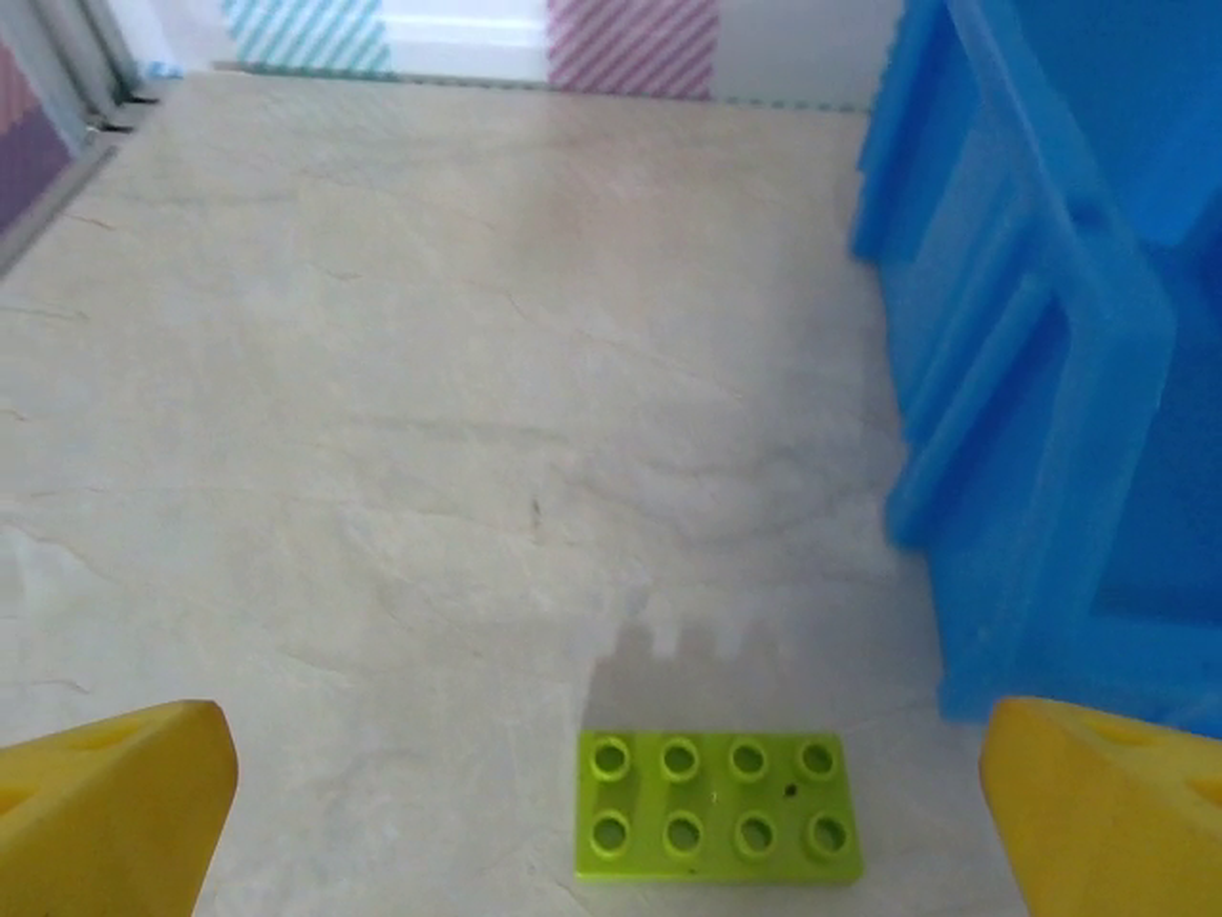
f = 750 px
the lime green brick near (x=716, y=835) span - 62 mm.
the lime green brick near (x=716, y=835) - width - 31 mm.
